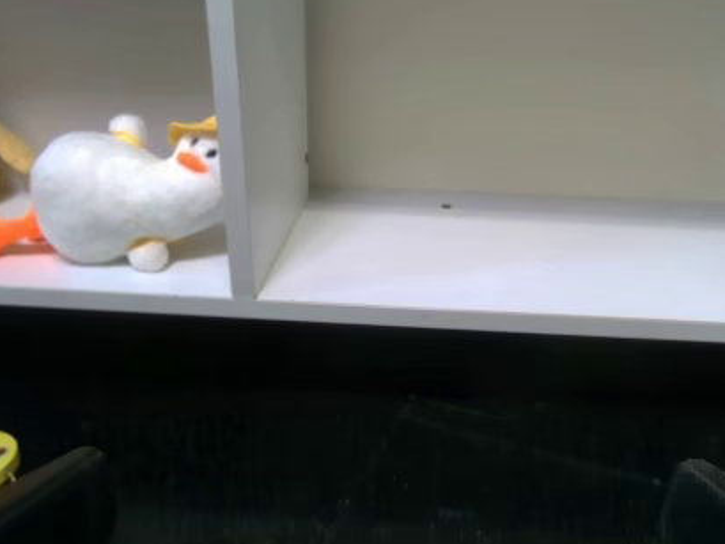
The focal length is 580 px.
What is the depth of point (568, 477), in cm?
31.9
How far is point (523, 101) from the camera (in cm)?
44.1
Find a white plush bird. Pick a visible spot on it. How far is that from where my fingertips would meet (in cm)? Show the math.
Where the fingertips would meet: pixel (392, 464), depth ≈ 9.9 cm
White plush bird: pixel (123, 201), depth ≈ 31.5 cm
Forward = object depth - fingertip depth = 31.5 - 9.9 = 21.6 cm
Right of the fingertips ≈ -14.6 cm
Down from the fingertips ≈ -7.7 cm
Straight-line distance = √(forward² + right² + down²) = √(21.6² + (-14.6)² + (-7.7)²) = 27.2 cm
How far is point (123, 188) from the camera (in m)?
0.314
